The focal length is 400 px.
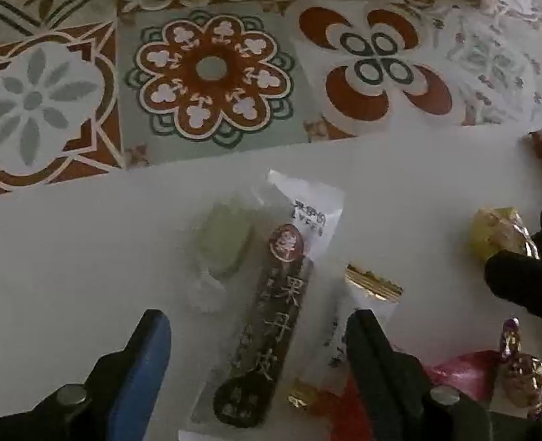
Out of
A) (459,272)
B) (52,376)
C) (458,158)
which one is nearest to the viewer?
(52,376)

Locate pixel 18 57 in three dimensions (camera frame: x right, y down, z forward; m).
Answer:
(-0.137, -0.088, 0.175)

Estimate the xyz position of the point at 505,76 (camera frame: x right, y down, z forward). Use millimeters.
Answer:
(157, -94, 223)

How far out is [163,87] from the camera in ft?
0.587

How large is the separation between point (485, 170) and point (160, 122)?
0.165 meters

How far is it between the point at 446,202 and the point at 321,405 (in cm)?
11.0

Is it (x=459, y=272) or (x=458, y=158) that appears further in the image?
(x=458, y=158)

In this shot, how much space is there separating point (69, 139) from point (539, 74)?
1.003 ft

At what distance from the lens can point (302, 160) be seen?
17.5 cm

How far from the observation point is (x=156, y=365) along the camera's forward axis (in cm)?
9.5

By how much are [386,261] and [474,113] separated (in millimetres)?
111

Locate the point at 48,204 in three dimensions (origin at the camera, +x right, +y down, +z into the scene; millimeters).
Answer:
(-93, -7, 151)

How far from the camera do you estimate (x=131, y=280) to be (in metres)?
0.147

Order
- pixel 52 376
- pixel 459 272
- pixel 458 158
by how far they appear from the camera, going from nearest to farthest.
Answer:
pixel 52 376 < pixel 459 272 < pixel 458 158

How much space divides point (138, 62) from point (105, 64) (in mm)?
18

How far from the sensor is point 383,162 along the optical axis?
0.596 ft

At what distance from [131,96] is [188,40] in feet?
0.149

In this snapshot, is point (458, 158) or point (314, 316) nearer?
point (314, 316)

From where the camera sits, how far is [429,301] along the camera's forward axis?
0.161 m

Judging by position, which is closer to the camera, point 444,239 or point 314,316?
point 314,316

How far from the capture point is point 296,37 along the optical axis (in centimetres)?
20.2

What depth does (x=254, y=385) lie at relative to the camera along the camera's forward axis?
0.412ft

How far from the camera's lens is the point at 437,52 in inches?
8.57
